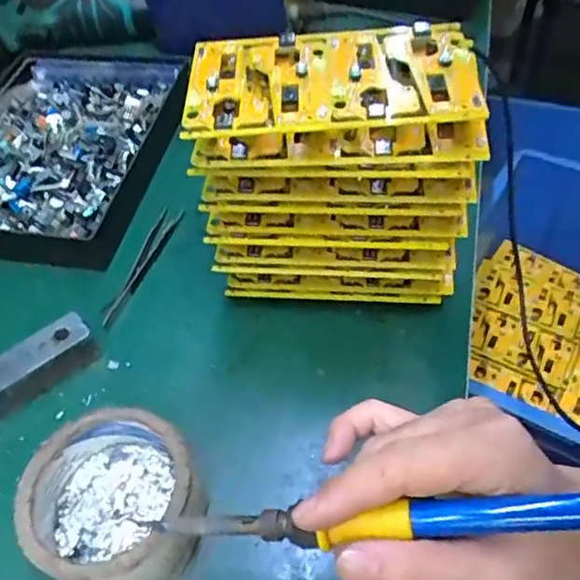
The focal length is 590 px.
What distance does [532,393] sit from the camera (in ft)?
2.38

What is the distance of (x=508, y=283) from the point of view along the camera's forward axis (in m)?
0.82

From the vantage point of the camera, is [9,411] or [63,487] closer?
[63,487]

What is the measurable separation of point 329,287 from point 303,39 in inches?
5.90

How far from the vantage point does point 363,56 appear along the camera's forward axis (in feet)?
1.03

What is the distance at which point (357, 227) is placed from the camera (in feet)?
1.11

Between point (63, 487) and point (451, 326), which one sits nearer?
point (63, 487)

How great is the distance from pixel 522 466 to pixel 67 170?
1.276ft

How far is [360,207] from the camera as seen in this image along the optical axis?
0.32m

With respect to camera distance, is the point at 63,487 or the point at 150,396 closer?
the point at 63,487

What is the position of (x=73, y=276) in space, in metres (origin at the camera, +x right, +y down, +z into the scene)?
(-0.160, -0.010, 0.439)

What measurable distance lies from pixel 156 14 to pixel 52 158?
0.627 ft

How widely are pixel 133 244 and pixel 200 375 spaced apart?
0.13m

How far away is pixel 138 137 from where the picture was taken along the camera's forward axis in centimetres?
49.2

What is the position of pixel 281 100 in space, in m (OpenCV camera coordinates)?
(-0.004, -0.092, 0.289)

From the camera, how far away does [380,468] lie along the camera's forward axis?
0.23 meters

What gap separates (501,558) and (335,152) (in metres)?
0.20

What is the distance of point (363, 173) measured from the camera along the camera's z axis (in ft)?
0.98

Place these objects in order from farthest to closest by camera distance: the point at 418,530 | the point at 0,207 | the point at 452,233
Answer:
the point at 0,207, the point at 452,233, the point at 418,530

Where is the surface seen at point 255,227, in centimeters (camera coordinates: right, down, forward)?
(-2.0, -3.6, 34.3)

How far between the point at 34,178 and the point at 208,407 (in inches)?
9.45

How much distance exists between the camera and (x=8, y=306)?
0.42 meters

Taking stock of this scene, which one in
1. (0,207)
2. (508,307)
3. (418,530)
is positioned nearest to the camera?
(418,530)
